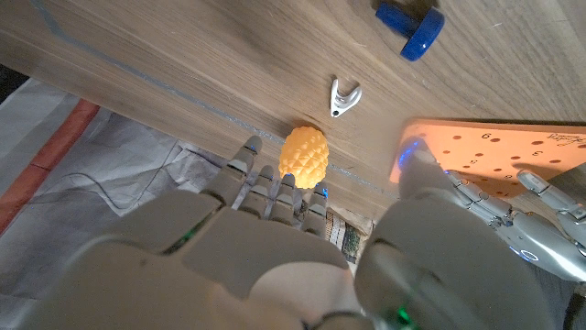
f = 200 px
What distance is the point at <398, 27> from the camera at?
16.4 centimeters
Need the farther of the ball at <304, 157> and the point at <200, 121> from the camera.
the point at <200, 121>
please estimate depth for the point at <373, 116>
29.0 centimeters
